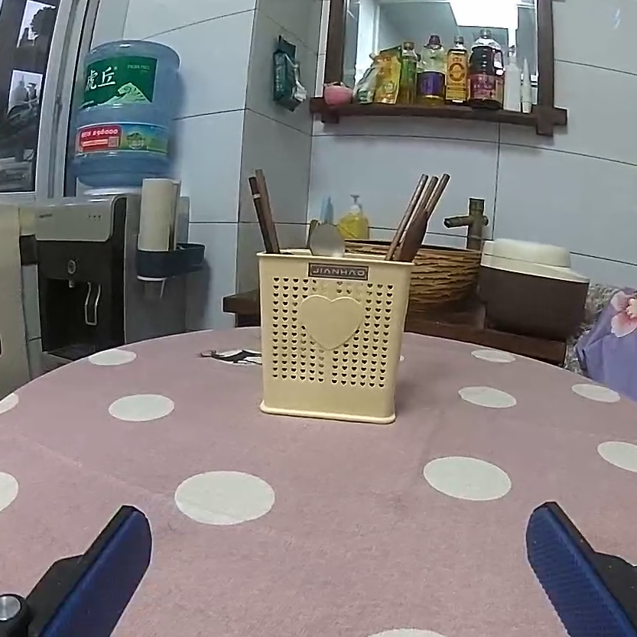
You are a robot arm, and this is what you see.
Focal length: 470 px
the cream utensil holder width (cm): 13.1
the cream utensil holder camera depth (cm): 42.8
